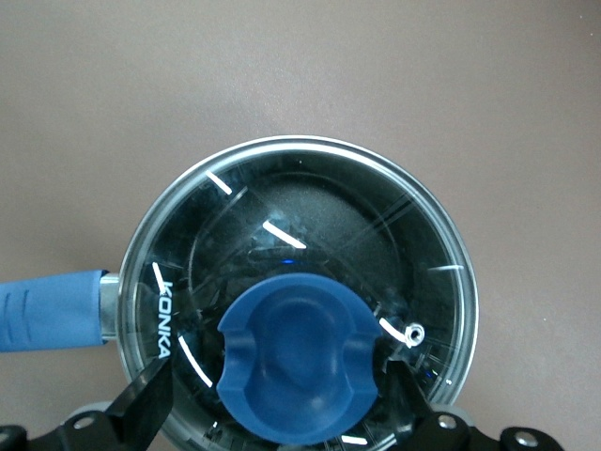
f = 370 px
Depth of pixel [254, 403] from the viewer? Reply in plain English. Roughly 5.2 inches.
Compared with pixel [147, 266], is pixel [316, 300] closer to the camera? yes
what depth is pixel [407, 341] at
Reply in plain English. I'd say 7.3 inches.
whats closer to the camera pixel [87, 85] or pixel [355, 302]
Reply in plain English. It looks like pixel [355, 302] is nearer.
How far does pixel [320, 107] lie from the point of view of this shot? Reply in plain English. 9.9 inches from the camera.
